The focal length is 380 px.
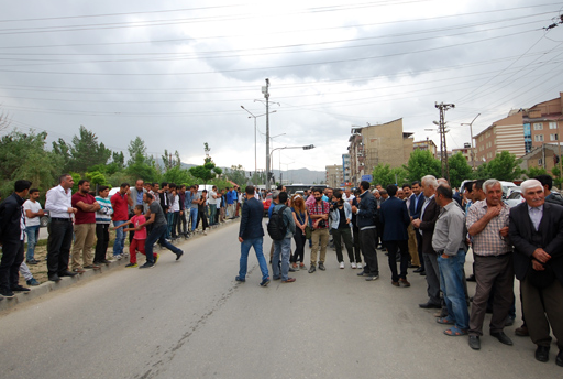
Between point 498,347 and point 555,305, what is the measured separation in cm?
86

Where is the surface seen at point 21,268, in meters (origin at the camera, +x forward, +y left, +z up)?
(7.90, 5.21, -1.57)

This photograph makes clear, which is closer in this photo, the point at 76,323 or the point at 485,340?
the point at 485,340

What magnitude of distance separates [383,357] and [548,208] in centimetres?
247

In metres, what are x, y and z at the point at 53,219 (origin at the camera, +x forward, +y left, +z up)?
(8.04, 4.69, -0.61)

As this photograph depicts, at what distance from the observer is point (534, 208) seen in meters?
4.30

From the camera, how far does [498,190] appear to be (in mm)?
4643

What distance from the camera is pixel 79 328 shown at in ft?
18.0

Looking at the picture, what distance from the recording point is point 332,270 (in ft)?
30.7

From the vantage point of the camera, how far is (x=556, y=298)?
4.12 metres

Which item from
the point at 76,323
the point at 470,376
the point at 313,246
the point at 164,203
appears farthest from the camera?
the point at 164,203

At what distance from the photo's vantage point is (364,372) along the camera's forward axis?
3870 mm

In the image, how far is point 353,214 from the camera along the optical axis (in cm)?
1061

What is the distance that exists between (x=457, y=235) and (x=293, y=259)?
5420mm

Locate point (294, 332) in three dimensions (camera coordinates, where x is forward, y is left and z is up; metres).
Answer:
(5.03, -0.17, -1.85)

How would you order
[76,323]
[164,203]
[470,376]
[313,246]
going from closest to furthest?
[470,376] → [76,323] → [313,246] → [164,203]

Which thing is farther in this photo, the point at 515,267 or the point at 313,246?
the point at 313,246

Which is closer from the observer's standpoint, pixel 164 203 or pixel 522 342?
pixel 522 342

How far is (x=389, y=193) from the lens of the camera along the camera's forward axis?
7899 mm

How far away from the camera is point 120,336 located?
5.11 metres

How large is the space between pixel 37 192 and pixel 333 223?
708 cm

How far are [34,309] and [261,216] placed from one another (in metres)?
4.26

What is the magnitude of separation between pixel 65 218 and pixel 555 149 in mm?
73276
